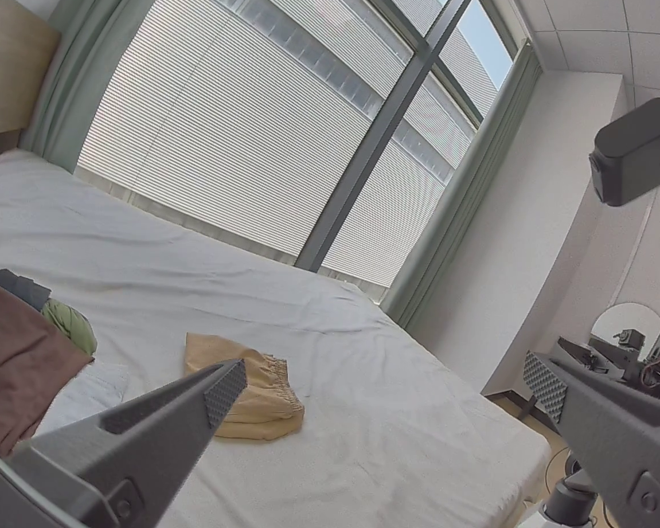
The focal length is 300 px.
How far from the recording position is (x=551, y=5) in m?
1.298

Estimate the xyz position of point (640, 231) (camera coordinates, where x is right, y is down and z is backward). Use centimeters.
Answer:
(263.9, -16.4, -170.8)

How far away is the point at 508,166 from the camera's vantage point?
2.119 m

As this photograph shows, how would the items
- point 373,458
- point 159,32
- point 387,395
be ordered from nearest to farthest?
point 373,458
point 387,395
point 159,32

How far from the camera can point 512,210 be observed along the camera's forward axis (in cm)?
203.3

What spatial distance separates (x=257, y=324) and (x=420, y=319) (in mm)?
1778

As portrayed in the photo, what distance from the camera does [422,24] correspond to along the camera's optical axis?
5.020 ft

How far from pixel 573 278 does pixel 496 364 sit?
113.2 cm

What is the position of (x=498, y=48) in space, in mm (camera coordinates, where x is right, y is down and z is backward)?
(1441, -1874, -1902)

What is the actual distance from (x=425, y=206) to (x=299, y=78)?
1269 mm

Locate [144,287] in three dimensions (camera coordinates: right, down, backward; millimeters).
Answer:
(-499, 76, -754)

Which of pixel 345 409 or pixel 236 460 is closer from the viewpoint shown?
pixel 236 460

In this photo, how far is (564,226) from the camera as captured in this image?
5.610 feet

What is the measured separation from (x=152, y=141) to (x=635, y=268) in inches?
137.11

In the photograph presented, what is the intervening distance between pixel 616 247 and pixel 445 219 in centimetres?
162.8

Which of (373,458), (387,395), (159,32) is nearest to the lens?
(373,458)

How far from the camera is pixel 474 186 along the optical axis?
2.106 meters

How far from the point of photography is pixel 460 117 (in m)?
2.008

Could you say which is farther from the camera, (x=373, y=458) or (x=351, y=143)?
(x=351, y=143)

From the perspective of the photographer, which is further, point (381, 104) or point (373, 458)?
point (381, 104)

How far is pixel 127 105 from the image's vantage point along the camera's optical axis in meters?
1.094

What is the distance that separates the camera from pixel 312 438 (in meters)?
0.605

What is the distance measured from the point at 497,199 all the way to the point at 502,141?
0.508m
